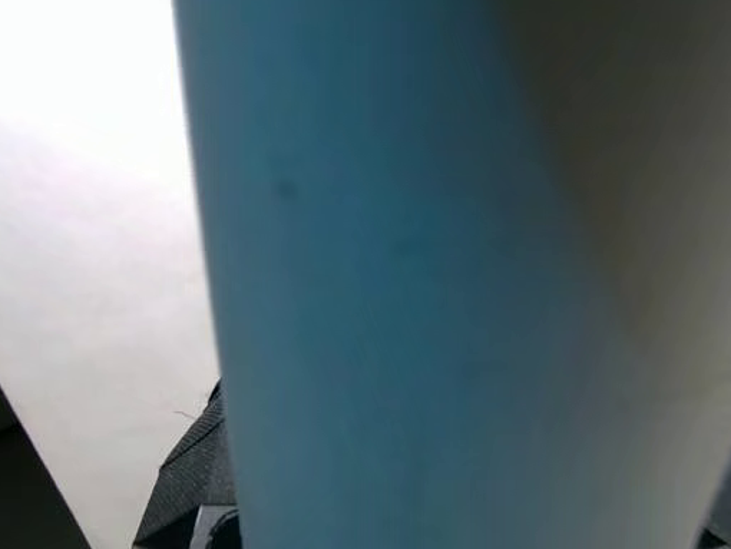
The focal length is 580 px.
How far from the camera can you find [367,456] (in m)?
0.056

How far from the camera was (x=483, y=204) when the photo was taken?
45mm

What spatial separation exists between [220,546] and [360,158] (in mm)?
47

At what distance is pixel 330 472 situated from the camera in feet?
0.188

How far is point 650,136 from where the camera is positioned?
0.044m

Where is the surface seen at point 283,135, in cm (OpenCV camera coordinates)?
(-0.7, -1.1, 4.7)

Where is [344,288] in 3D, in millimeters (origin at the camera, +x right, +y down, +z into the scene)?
(-2, 1, 50)

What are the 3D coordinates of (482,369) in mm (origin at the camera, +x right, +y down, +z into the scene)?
(10, 8, 51)

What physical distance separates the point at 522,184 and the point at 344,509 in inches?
1.46

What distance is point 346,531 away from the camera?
0.060 meters

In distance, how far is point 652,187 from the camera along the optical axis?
0.046m

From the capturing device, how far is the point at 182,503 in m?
0.067

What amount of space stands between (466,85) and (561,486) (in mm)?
39

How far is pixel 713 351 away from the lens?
0.180 feet

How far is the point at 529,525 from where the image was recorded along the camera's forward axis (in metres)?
0.058

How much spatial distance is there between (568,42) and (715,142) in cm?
1.5
